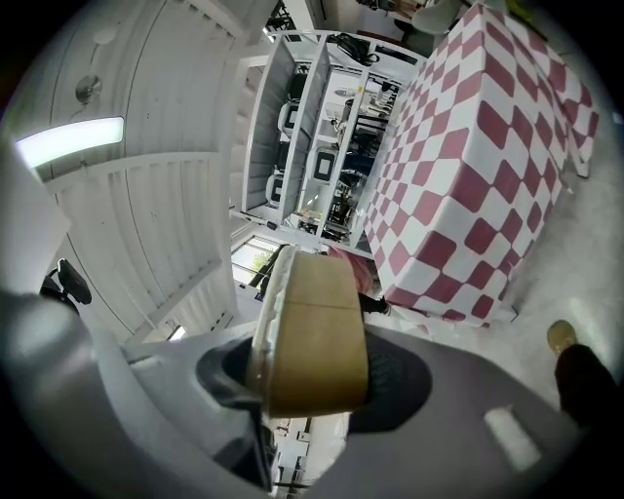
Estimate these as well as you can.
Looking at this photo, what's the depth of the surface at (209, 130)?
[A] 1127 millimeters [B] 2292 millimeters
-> [A]
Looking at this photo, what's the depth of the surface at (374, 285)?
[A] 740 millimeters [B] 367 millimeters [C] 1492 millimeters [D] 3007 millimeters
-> [C]
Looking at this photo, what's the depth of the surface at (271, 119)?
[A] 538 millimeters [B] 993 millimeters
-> [B]
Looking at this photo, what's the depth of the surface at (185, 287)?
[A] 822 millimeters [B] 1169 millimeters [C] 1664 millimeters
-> [C]
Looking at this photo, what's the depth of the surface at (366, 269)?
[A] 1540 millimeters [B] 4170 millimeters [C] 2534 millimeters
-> [A]
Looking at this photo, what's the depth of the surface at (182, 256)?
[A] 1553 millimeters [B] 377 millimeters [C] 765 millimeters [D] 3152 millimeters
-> [A]
